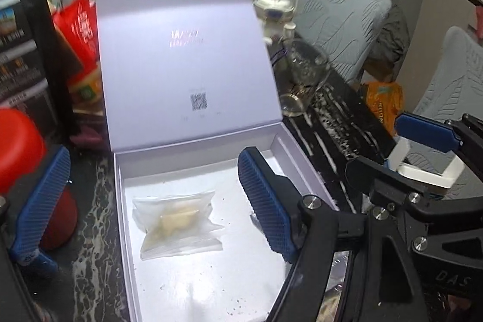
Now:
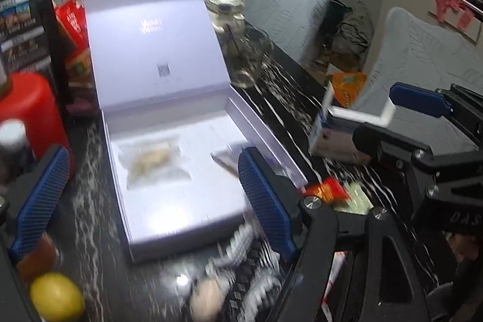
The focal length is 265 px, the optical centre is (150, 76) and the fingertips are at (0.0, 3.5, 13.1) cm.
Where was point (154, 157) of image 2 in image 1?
[179, 219]
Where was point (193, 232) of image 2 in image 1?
out of view
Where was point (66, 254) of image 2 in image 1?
out of view
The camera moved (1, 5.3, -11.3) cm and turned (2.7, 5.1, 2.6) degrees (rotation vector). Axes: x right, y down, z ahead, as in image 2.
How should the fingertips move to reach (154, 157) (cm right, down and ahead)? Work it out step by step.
Match in image 1: (179, 219)
Lens distortion: too large to triangulate
Depth ≈ 38.1 cm
Right of the camera ≈ 0.5 cm
Down from the camera ≈ 12.1 cm
From the fingertips = (right, down, depth) - fingertips = (0.5, 12.1, 38.1) - (0.0, 3.5, 13.1) = (0.5, 8.6, 25.0) cm
Between the fingers? no
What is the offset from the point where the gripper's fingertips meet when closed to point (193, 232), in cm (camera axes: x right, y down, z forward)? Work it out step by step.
Match in image 1: out of view, so can't triangulate
Depth ≈ 23.8 cm
Right of the camera ≈ 4.4 cm
Down from the camera ≈ 16.1 cm
From the fingertips = (right, down, depth) - fingertips = (4.4, 16.1, 23.8) - (0.0, 3.5, 13.1) = (4.4, 12.6, 10.7) cm
Between the fingers? no
